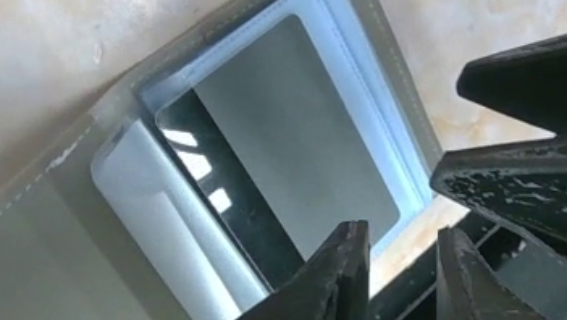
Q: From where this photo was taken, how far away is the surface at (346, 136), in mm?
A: 229mm
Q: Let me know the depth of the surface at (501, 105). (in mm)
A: 200mm
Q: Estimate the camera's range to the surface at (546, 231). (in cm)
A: 17.7cm
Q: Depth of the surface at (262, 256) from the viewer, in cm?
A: 22.1cm
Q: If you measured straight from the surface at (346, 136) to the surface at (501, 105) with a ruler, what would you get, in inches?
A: 2.1in
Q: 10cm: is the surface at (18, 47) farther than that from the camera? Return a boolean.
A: True
